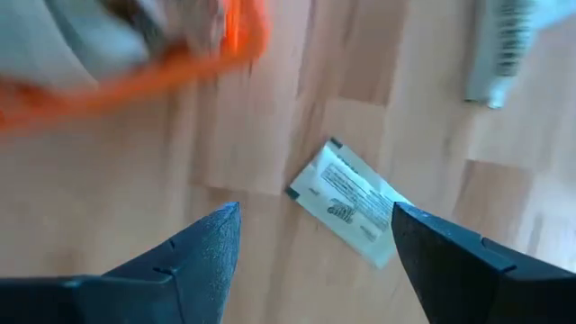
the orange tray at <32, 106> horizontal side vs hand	left
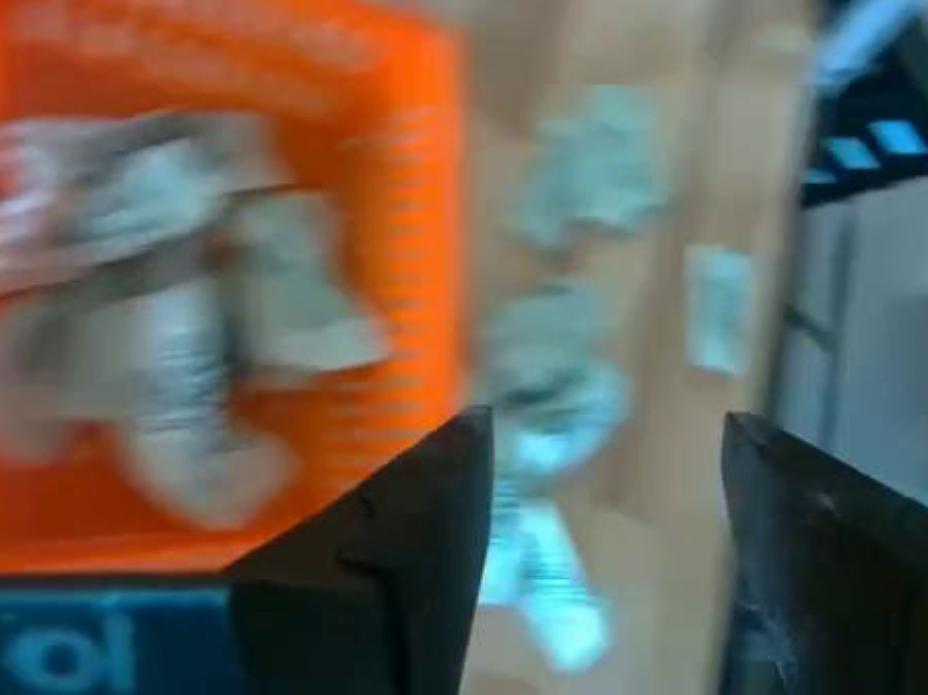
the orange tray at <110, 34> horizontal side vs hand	left
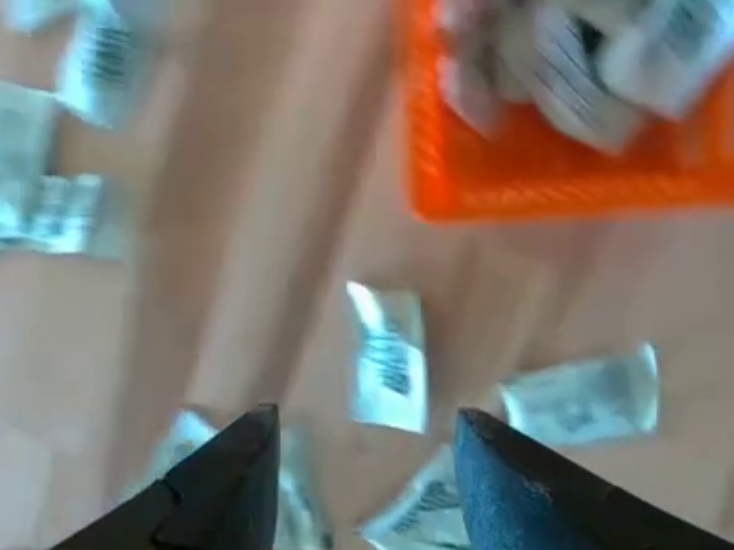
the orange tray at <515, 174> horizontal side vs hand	right
